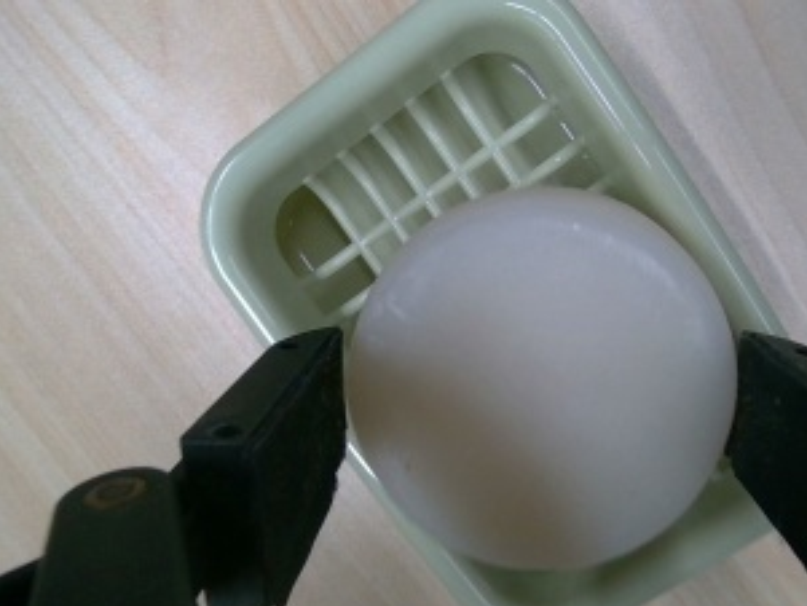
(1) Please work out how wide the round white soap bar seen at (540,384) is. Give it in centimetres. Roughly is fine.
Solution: 5 centimetres wide.
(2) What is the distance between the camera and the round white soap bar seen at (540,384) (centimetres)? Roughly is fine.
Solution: Depth: 8 centimetres.
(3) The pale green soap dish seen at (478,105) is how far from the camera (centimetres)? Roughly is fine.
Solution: 12 centimetres, roughly.
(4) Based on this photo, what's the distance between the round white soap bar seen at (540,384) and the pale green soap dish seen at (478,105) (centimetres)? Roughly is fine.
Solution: Straight line: 7 centimetres.
